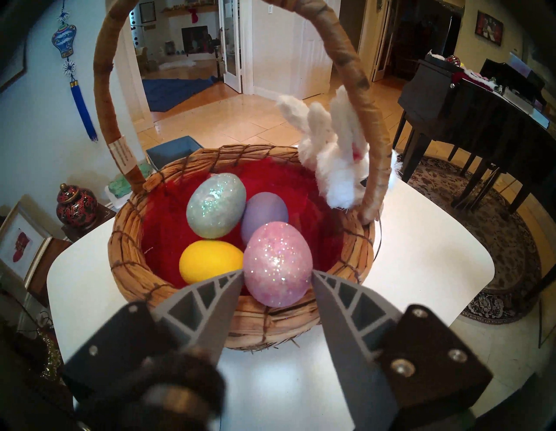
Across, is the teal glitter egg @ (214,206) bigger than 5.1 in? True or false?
False.
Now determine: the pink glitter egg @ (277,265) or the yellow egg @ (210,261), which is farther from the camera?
yellow egg
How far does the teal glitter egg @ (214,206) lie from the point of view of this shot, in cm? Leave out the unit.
14.9
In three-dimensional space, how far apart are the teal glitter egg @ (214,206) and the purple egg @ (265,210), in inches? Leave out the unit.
1.6
